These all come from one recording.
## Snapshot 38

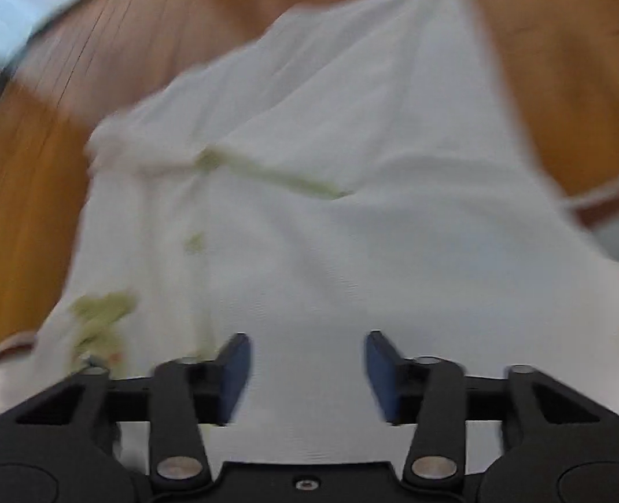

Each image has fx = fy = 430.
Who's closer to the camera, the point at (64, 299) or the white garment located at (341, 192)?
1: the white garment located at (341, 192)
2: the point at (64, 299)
1
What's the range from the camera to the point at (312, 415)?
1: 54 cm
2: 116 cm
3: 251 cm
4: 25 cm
4
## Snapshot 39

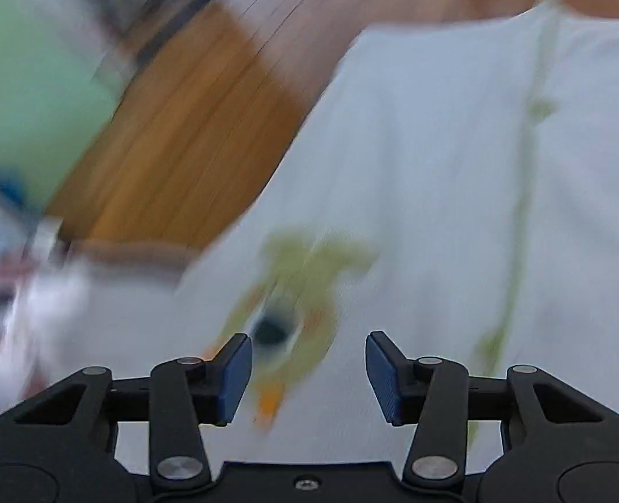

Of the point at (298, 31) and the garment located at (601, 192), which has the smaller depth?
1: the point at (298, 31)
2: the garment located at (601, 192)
2
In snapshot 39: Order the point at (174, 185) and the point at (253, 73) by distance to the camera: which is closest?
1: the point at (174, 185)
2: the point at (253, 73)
1
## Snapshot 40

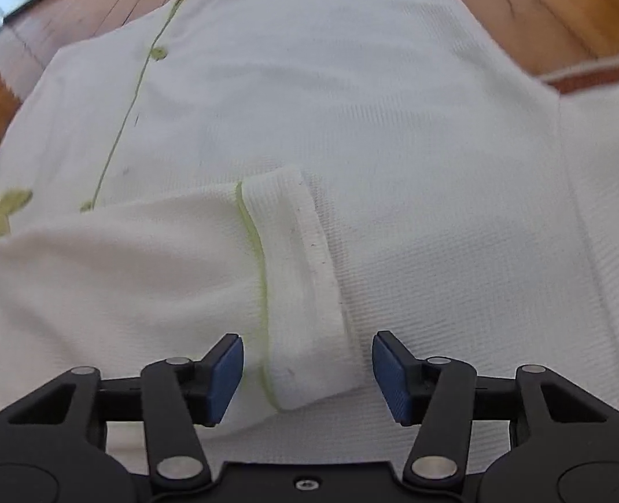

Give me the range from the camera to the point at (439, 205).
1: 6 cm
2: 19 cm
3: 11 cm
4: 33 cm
2
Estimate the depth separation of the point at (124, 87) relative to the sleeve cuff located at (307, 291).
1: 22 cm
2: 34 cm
1
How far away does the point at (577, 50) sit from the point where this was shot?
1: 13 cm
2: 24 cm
2
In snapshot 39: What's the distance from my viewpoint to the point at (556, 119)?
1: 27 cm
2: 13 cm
1
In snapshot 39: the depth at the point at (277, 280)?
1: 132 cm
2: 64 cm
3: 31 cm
3
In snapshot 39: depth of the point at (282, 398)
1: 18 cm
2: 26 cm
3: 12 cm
2
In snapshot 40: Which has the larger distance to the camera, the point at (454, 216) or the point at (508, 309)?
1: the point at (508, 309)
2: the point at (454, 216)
2
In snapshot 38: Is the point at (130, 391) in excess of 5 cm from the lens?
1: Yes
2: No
1
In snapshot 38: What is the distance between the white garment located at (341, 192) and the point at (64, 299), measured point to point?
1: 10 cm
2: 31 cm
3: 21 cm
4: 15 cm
2
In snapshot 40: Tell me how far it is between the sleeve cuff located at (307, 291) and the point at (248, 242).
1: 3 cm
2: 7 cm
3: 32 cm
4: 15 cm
1
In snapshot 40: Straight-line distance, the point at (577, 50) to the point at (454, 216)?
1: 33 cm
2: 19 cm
2
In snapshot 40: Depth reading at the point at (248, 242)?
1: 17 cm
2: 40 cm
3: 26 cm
1
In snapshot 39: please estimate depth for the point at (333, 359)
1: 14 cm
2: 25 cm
2
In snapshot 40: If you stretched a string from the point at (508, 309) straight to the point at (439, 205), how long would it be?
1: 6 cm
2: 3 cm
1
